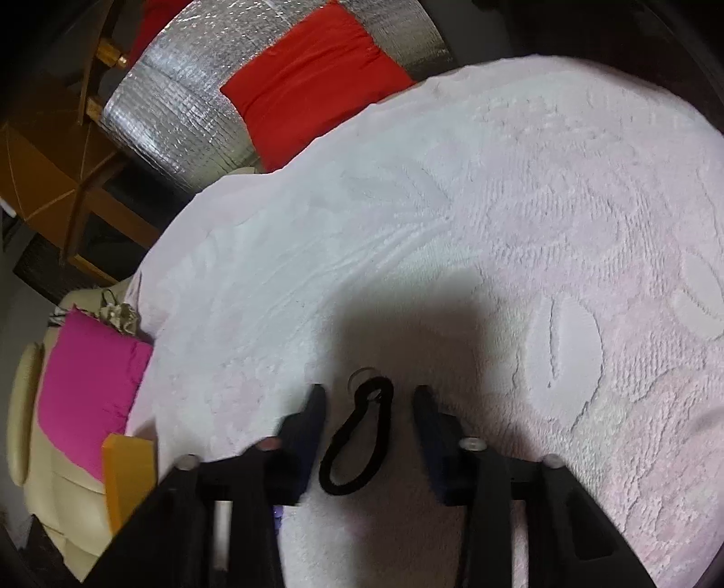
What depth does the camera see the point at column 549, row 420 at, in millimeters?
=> Its depth is about 90 millimeters.
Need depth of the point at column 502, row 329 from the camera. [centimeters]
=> Close to 11.7 centimeters.
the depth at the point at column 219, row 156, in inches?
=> The depth is 27.9 inches.
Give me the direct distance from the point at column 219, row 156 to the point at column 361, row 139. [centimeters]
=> ~70.3 centimeters
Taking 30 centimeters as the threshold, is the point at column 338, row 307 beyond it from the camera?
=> No.
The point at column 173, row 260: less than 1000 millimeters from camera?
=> Yes.
